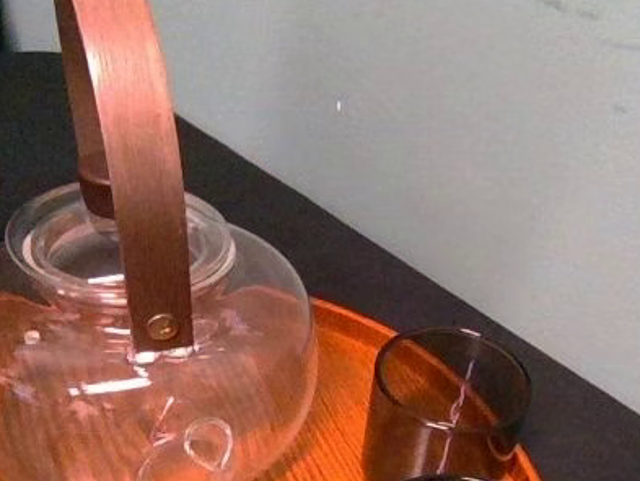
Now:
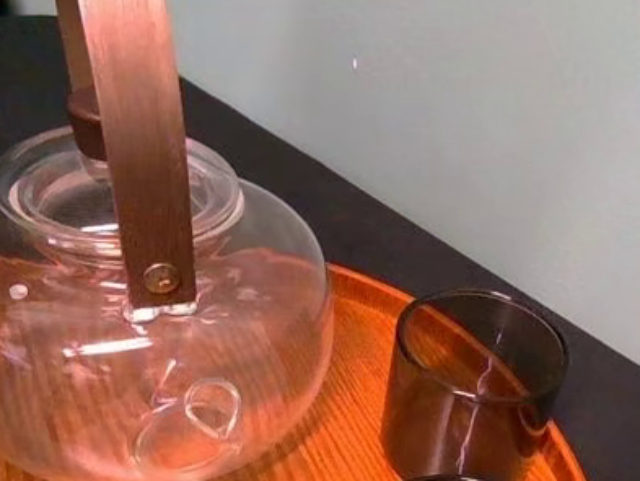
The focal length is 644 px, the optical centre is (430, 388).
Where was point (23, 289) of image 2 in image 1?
[36, 334]
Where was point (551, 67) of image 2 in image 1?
[520, 117]
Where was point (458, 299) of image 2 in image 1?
[433, 335]
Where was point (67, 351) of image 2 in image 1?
[72, 390]
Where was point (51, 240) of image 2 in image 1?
[60, 290]
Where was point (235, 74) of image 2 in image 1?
[224, 111]
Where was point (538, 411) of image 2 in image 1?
[506, 438]
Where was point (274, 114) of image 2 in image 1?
[262, 151]
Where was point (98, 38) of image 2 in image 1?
[112, 126]
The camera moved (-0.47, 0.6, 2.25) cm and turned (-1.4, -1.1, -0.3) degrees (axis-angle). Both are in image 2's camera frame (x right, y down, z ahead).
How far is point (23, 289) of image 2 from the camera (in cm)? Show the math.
Match in image 1: (36, 334)
Lens distortion: small
With the camera's turn undone = (36, 334) rotated by (1.4, 1.1, 0.3) degrees = (52, 317)
Disparity in x = 52 - 23 = 29 px
Pixels from centre = 52 - 430 = -378 px
Depth = (focal length * move right - pixels from centre * move ahead) / disparity = (644 * (-0.47) - (-378) * 2.25) / 29 = (-302.68 - (-850.5)) / 29 = 547.82 / 29 = 18.9 cm
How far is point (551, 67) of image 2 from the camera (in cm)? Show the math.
Match in image 1: (520, 117)
Lens distortion: small
With the camera's turn undone = (520, 117) rotated by (1.4, 1.1, 0.3) degrees = (535, 98)
Disparity in y = 98 - 67 = 31 px
Pixels from centre = 98 - 388 = -290 px
Depth = (focal length * move down - pixels from centre * move ahead) / disparity = (644 * 0.6 - (-290) * 2.25) / 31 = (386.4 - (-652.5)) / 31 = 1038.9 / 31 = 33.5 cm
